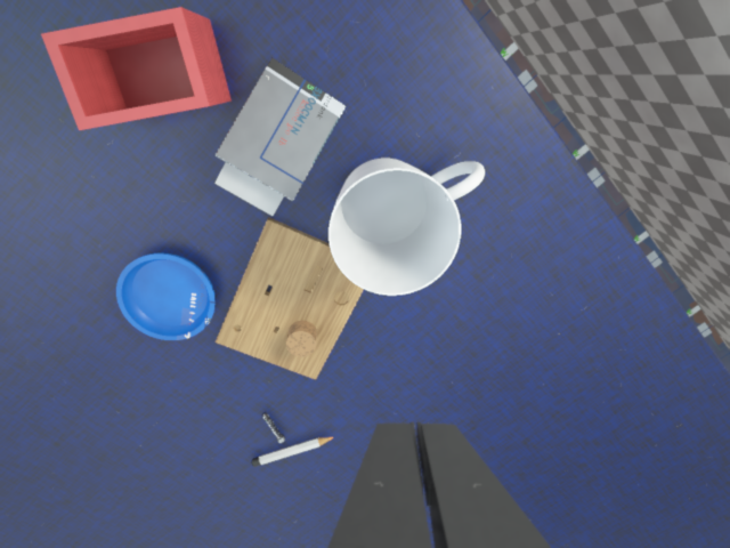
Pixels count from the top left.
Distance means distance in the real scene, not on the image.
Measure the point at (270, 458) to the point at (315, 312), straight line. around 197mm
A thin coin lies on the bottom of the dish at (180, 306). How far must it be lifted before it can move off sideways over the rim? around 12mm
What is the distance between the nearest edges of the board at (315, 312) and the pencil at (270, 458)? around 83mm
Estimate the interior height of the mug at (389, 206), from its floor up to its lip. around 96mm
